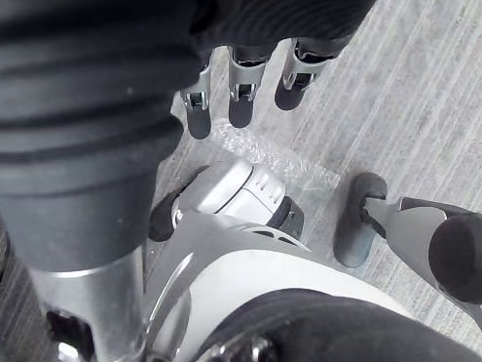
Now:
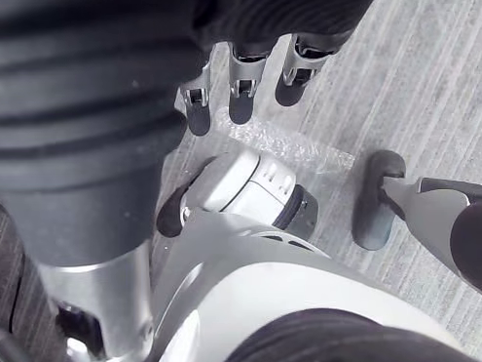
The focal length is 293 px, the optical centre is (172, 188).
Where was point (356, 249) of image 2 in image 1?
[336, 266]
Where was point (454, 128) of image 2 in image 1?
[435, 157]
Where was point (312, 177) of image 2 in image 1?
[299, 192]
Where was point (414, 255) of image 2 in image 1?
[391, 274]
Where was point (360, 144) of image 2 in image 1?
[346, 165]
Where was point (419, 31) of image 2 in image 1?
[407, 63]
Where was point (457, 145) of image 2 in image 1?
[436, 173]
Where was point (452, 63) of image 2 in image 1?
[436, 96]
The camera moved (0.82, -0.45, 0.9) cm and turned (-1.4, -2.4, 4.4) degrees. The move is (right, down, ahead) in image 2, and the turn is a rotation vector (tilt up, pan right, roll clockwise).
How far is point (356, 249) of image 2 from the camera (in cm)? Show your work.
Same point in image 1: (336, 266)
Lens distortion: small
With the camera's turn undone = (336, 266) rotated by (1.4, 2.4, -4.4) degrees = (357, 247)
Disparity in y = 247 - 249 = -2 px, too small to triangulate
Estimated depth ≈ 63.8 cm
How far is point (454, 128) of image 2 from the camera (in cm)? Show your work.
Same point in image 1: (435, 157)
Lens distortion: small
With the camera's turn undone = (435, 157) rotated by (1.4, 2.4, -4.4) degrees = (455, 127)
Disparity in x = 455 - 454 = 1 px, too small to triangulate
Estimated depth ≈ 60.1 cm
